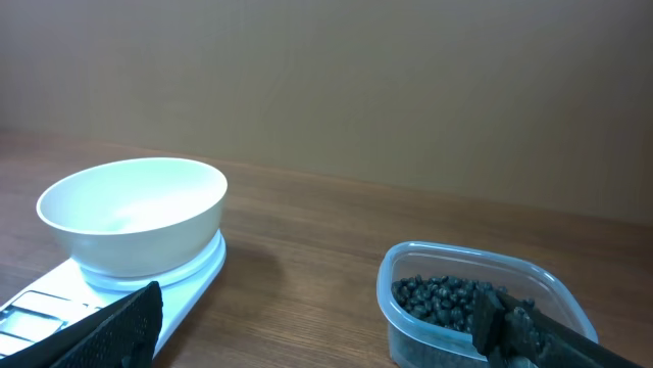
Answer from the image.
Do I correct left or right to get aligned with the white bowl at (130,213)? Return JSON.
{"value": "left"}
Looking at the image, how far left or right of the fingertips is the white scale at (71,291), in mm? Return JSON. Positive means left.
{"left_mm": 235}
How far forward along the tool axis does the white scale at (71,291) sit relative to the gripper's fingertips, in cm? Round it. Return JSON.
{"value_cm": 16}
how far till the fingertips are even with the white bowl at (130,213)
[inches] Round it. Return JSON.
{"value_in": 10}
